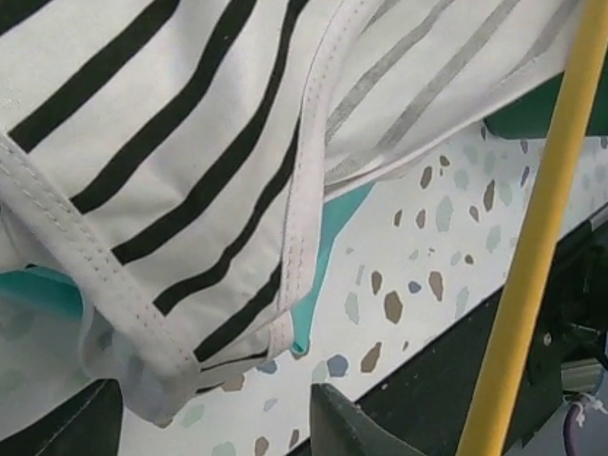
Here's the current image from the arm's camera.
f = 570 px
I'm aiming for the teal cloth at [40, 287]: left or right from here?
left
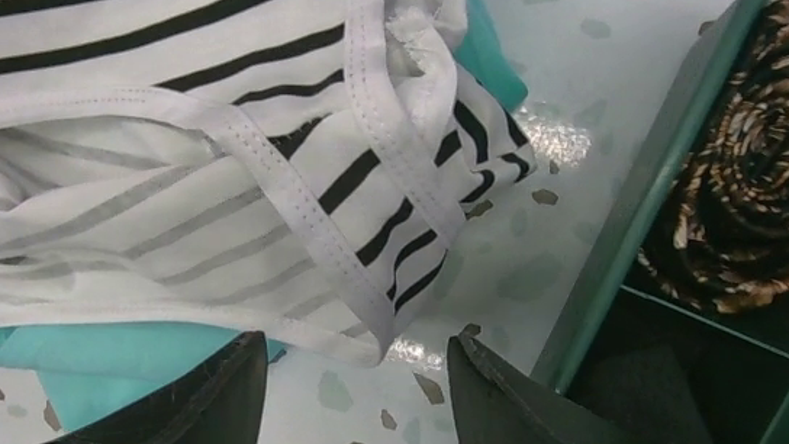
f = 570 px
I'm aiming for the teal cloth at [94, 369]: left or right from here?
left
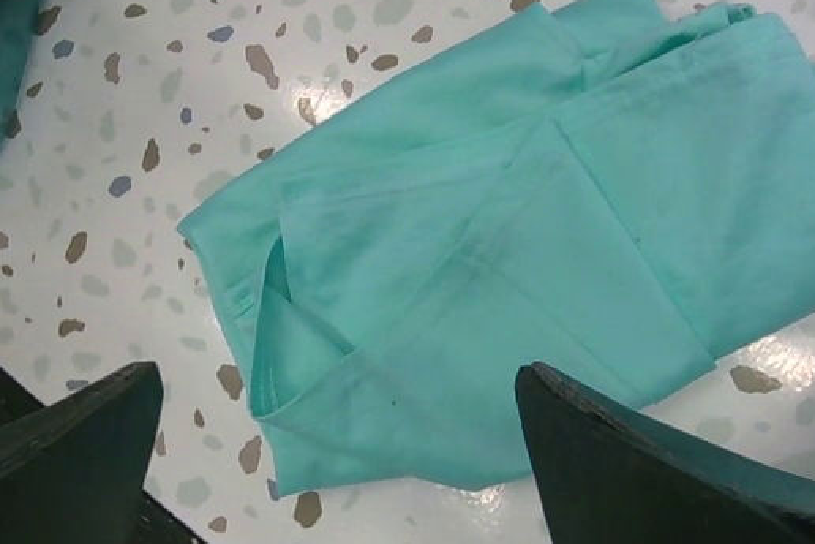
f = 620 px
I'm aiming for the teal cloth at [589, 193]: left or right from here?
right
